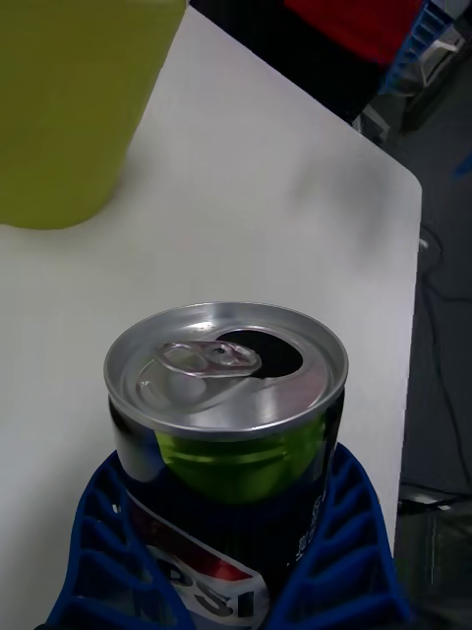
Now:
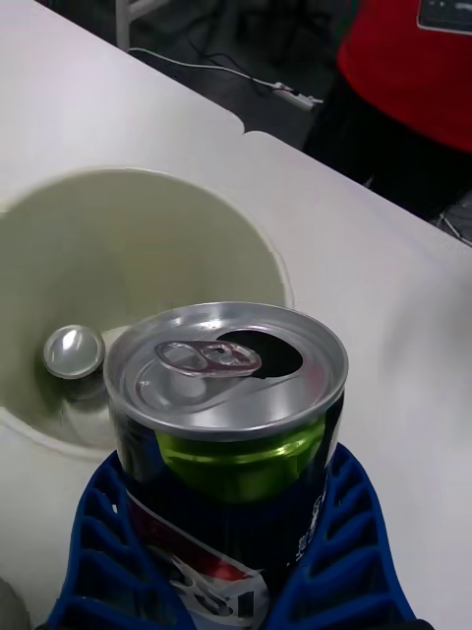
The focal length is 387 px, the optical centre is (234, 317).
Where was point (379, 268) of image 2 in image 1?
[287, 132]
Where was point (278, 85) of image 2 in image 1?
hidden
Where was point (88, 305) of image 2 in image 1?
out of view
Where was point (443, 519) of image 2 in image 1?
[342, 327]
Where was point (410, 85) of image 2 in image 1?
out of view
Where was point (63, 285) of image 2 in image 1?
out of view
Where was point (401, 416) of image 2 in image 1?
[306, 246]
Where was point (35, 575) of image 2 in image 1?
out of view
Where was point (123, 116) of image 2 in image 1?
out of view
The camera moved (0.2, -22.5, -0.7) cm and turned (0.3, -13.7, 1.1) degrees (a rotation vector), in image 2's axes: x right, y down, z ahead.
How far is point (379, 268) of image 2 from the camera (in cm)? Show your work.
Match in image 1: (287, 132)
Lens distortion: small
Without the rotation = (287, 132) rotated by (-0.3, 13.7, -1.1) degrees = (382, 121)
Parallax in y = 121 - 268 = -147 px
Pixels from centre = 121 - 317 = -196 px
Depth = (focal length * move down - pixels from centre * move ahead) / parallax = (387 * (-22.5) - (-196) * (-0.7)) / (-147) = (-8707.5 - 137.2) / (-147) = -8844.7 / (-147) = 60.2 cm
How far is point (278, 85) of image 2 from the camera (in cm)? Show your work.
Match in image 1: hidden, so can't triangulate
Estimated depth ≈ 213.0 cm
